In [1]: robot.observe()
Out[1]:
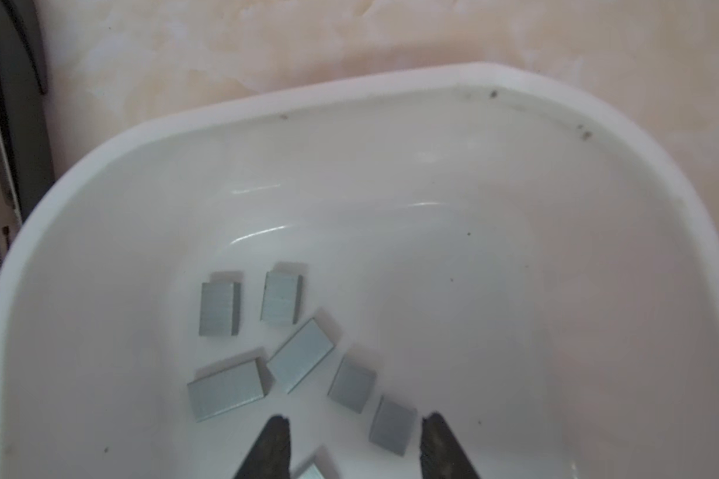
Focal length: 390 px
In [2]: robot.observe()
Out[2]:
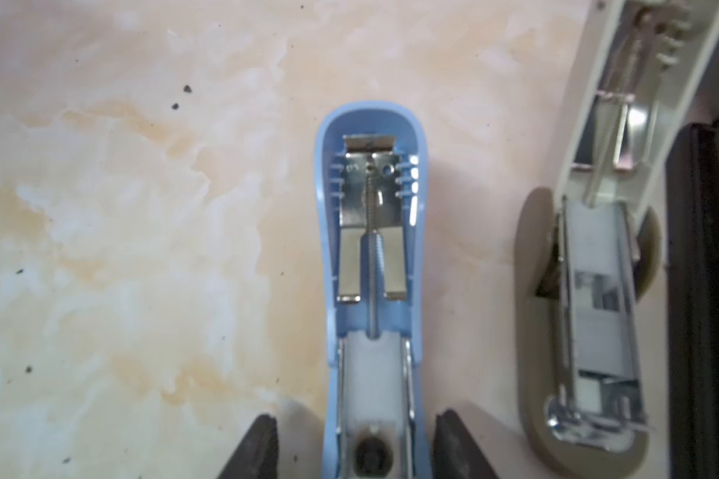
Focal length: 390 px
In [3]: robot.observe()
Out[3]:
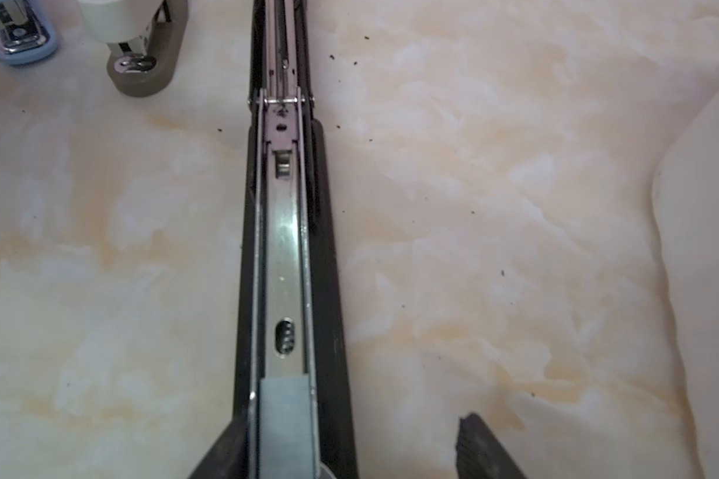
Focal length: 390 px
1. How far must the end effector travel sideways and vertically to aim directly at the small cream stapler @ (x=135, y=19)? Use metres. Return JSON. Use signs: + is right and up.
{"right_m": -0.087, "up_m": 0.081}
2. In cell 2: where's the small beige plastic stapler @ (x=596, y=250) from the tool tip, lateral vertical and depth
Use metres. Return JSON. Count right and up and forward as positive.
{"right_m": 0.062, "up_m": 0.036, "forward_m": 0.021}
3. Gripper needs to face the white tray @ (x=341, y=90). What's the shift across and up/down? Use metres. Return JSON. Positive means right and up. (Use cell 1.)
{"right_m": -0.001, "up_m": 0.070}
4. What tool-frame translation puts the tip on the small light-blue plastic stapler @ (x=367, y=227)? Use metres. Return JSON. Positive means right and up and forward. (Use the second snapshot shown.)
{"right_m": 0.006, "up_m": 0.037, "forward_m": 0.031}
